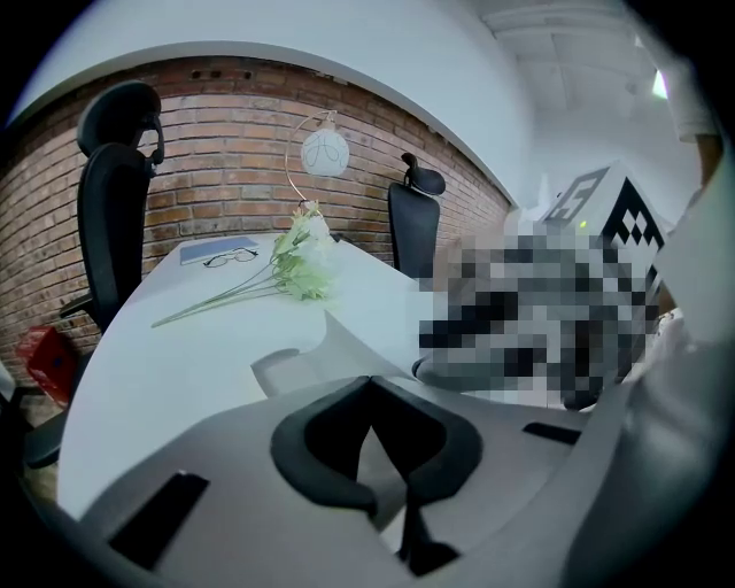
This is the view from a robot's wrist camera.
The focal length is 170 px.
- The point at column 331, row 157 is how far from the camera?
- 37.2 cm
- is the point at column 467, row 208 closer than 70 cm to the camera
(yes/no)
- no
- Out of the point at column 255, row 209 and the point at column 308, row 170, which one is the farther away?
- the point at column 255, row 209
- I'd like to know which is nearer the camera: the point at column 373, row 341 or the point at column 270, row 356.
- the point at column 270, row 356
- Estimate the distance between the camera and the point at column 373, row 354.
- 20.0 cm
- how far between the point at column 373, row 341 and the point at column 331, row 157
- 45.0 cm
